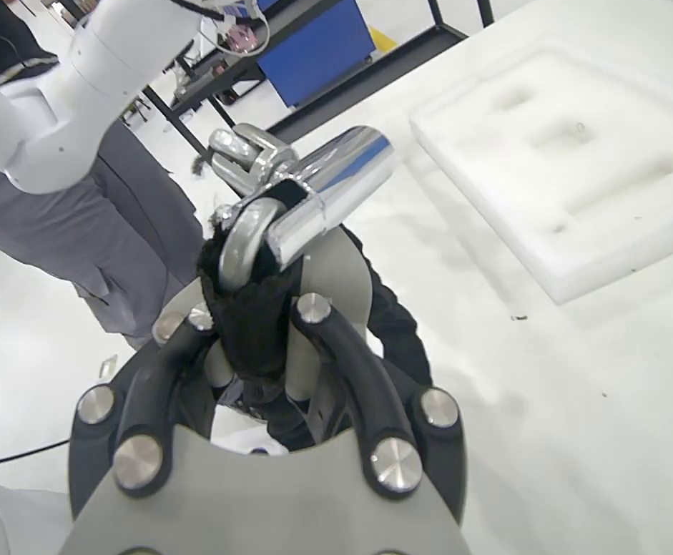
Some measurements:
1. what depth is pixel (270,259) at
7.9 cm.
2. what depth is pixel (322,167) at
8.6 cm.
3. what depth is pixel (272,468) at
6.1 cm.
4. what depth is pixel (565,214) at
31.9 cm.
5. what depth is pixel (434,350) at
35.0 cm.
